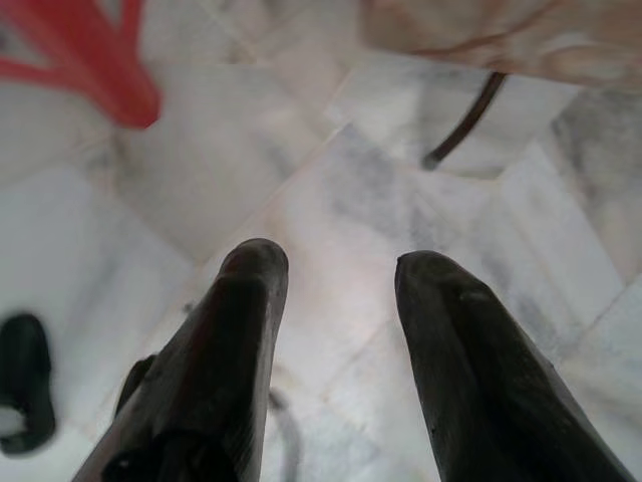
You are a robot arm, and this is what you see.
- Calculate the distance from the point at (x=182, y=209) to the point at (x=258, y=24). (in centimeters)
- 32.4 centimetres
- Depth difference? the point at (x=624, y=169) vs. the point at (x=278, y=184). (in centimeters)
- 12.9 centimetres
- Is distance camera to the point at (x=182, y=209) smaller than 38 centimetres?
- no
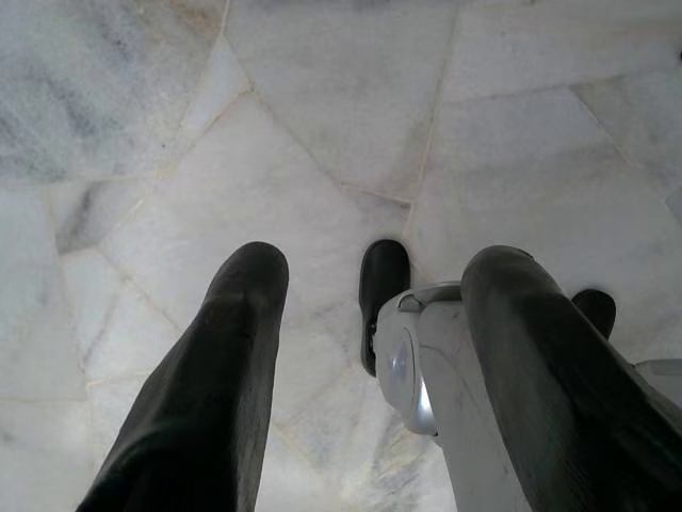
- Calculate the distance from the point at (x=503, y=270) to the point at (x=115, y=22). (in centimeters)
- 69.9 centimetres
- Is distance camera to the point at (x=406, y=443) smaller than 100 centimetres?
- yes
